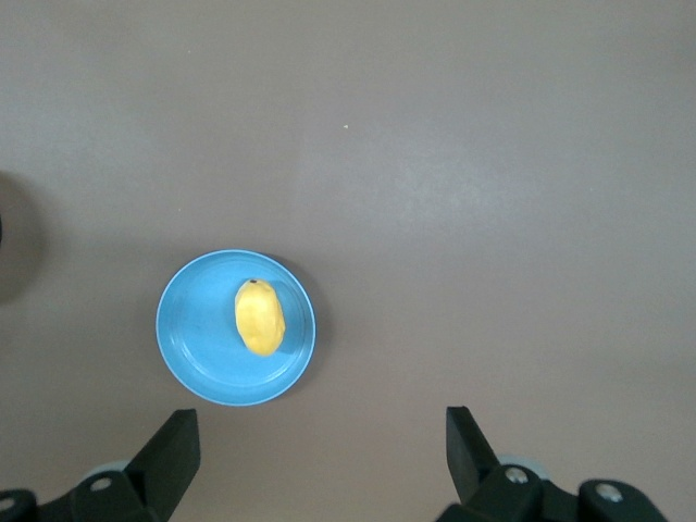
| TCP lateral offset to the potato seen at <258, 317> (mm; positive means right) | -90 |
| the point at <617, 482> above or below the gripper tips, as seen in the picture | below |
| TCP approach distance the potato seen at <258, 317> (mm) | 310 |
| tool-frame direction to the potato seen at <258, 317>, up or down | down |
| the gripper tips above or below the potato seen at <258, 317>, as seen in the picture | below |
